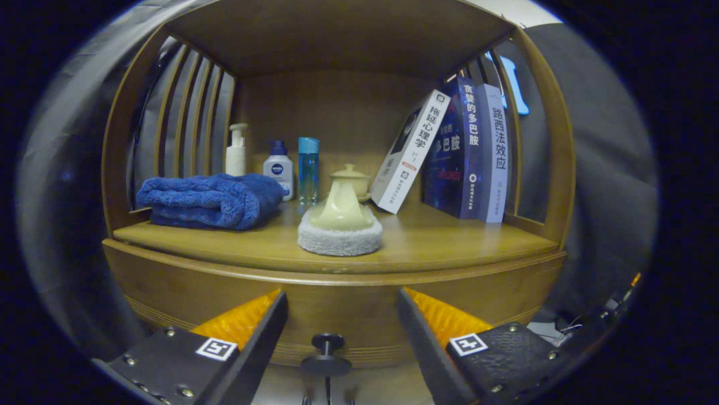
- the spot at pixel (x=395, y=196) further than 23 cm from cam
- Yes.
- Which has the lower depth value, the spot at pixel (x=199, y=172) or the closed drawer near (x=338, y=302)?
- The closed drawer near (x=338, y=302).
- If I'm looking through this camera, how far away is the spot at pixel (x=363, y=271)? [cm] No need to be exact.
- 15 cm.
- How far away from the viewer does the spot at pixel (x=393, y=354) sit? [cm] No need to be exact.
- 14 cm.
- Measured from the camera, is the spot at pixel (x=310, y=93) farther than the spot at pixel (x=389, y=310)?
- Yes.
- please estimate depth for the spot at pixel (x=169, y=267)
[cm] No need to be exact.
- 12 cm.
